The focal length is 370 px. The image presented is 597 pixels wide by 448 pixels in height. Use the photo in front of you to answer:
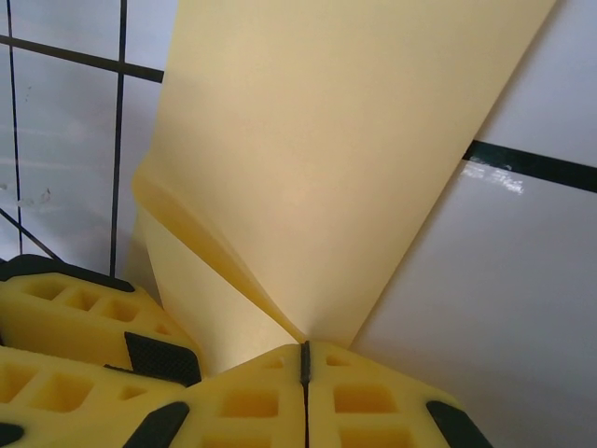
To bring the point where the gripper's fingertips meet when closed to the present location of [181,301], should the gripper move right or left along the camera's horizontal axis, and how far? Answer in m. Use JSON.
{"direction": "left", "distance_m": 0.041}

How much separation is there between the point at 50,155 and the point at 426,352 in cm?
18.7

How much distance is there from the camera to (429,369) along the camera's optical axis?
8.4 centimetres

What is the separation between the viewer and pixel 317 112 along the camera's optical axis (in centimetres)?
9.0

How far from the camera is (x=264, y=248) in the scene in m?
0.107

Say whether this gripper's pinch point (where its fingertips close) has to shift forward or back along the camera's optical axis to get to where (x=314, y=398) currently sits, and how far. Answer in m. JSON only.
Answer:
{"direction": "back", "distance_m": 0.029}

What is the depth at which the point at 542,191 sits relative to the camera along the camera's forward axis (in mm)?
66

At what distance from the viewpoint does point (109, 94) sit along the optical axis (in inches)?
5.51

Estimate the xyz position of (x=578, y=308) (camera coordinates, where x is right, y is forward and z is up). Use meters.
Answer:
(0.050, 0.066, -0.014)

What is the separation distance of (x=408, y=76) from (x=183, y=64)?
0.072 m

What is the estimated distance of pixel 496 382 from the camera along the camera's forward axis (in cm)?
7.6

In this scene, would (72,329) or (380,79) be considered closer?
(380,79)

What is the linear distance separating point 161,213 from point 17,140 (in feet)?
0.429

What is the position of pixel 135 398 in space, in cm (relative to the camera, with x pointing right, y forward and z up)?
(-3.9, 8.7, -4.1)

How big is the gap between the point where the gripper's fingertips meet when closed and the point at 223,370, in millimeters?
37

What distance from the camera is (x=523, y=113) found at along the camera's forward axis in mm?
66

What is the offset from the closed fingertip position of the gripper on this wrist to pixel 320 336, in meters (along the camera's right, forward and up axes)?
(0.004, 0.007, 0.005)

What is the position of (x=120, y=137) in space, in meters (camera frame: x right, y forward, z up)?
(-0.068, 0.140, 0.034)

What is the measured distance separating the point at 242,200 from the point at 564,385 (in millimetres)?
86

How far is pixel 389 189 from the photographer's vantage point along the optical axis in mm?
82

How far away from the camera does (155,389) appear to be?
9.2 cm

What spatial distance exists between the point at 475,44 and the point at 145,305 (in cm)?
11.8

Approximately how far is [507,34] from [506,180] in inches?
1.03

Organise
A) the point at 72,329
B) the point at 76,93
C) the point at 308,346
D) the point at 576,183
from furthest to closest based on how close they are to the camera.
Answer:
the point at 76,93 > the point at 72,329 > the point at 308,346 > the point at 576,183

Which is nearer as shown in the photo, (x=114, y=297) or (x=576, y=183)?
(x=576, y=183)

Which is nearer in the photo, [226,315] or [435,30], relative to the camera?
[435,30]

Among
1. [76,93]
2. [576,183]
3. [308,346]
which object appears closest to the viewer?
[576,183]
